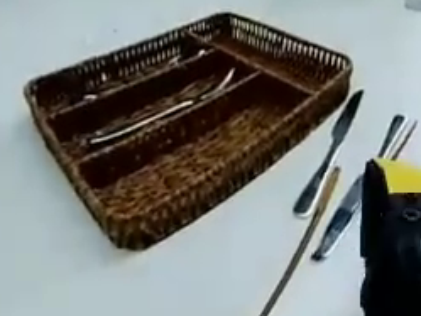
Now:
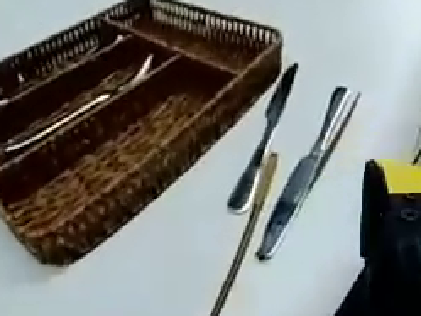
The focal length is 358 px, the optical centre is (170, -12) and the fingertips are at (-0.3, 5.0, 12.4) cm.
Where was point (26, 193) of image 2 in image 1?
[107, 182]
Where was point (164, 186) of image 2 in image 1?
[238, 187]
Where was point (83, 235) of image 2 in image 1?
[162, 223]
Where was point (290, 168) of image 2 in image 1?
[350, 181]
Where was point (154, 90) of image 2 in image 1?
[233, 102]
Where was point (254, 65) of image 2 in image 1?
[327, 87]
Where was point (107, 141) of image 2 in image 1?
[187, 143]
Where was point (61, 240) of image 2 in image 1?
[143, 226]
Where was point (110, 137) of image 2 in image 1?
[190, 140]
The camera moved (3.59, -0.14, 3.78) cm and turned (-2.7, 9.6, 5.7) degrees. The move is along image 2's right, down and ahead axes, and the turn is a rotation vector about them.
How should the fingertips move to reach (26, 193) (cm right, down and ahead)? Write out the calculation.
In image 1: (107, 182)
Lens distortion: too large to triangulate
Depth by eye ≈ 27.0 cm
Right of the camera ≈ -13.3 cm
Down from the camera ≈ 18.8 cm
From the fingertips = (right, down, depth) − fingertips = (-13.3, 18.8, 27.0) − (-0.3, 5.0, 12.4) = (-13.0, 13.8, 14.6) cm
Between the fingers? no
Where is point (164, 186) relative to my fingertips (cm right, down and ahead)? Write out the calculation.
In image 1: (238, 187)
Lens distortion: too large to triangulate
Depth by eye ≈ 28.0 cm
Right of the camera ≈ -0.5 cm
Down from the camera ≈ 17.4 cm
From the fingertips = (right, down, depth) − fingertips = (-0.5, 17.4, 28.0) − (-0.3, 5.0, 12.4) = (-0.2, 12.4, 15.6) cm
Between the fingers? no
